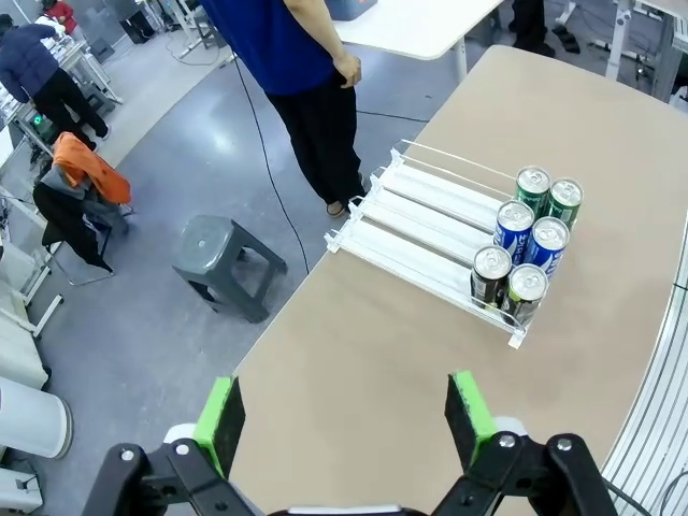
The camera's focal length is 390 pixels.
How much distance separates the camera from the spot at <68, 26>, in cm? Approximately 333.8 centimetres
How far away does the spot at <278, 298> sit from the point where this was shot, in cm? Approximately 175.8 centimetres
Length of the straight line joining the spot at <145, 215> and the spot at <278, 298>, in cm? Approximately 125.2 centimetres
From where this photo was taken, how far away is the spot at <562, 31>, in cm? Approximately 210.0 centimetres
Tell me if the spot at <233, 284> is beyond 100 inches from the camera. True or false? False
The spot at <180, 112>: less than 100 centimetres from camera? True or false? False
